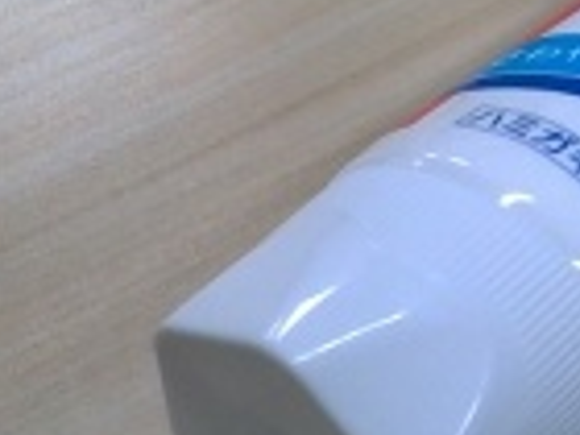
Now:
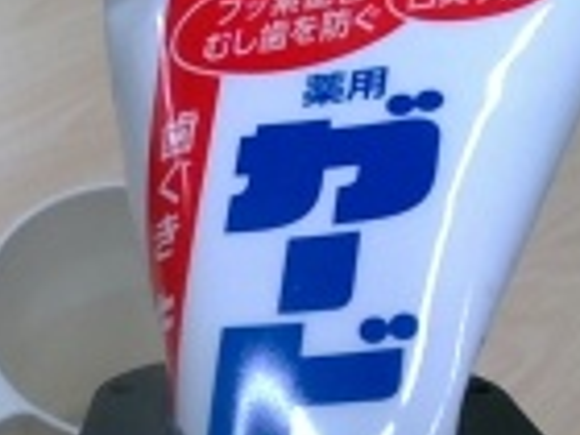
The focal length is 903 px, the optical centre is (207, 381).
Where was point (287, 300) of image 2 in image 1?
moved
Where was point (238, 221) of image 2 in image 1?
moved
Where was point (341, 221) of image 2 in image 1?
moved
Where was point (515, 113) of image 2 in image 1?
moved
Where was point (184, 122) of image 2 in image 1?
moved
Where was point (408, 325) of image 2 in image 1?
moved
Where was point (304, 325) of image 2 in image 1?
moved
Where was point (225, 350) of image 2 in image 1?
moved
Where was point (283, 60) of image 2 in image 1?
out of view
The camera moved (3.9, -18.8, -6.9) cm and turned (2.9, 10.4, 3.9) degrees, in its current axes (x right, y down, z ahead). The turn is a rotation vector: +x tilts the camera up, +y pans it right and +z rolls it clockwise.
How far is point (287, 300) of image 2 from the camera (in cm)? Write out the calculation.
Match in image 1: it moved, so can't triangulate
Estimated depth ≈ 8.5 cm
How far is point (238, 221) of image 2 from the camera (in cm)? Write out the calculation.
Match in image 1: it moved, so can't triangulate
Estimated depth ≈ 8.6 cm
